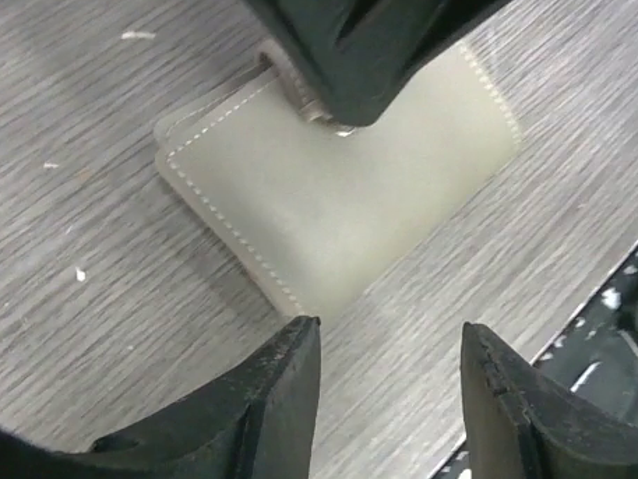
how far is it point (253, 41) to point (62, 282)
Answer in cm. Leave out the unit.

9.8

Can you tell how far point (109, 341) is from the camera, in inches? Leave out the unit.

7.4

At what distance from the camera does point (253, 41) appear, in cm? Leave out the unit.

20.9

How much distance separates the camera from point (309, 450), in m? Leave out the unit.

0.130

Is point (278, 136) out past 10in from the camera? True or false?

false

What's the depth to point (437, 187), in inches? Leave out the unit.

7.6

